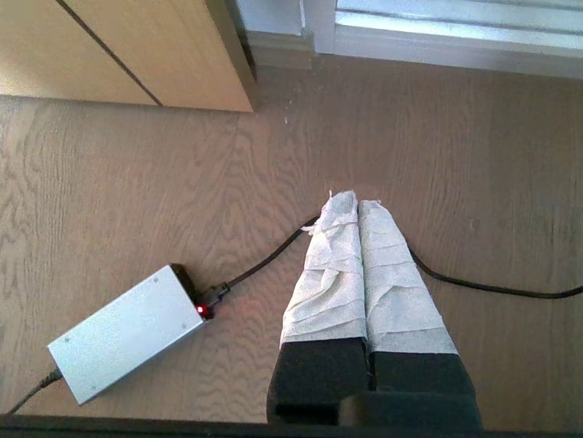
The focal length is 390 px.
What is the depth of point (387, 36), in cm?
64.2
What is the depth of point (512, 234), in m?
0.640
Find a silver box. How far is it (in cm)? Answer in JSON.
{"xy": [149, 317], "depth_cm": 58.6}
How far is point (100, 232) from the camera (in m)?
0.661
